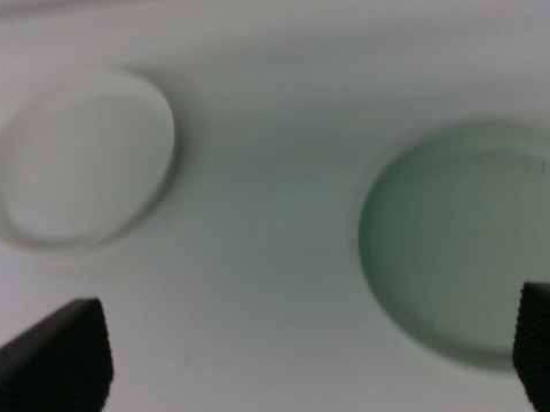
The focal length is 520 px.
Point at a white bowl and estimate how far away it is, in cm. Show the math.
Pixel: (76, 157)
Edge pixels: (3, 240), (156, 87)
Apparent size = √((156 - 3)² + (240 - 87)²) = 216 px
Real size ≈ 18.9 cm
Depth = focal length · real size / apparent size = 520 · 18.9 / 216 = 45.5 cm
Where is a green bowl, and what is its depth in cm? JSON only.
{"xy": [507, 236], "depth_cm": 37.1}
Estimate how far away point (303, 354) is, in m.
0.36
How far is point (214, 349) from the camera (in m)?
0.37
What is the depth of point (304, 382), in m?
0.35
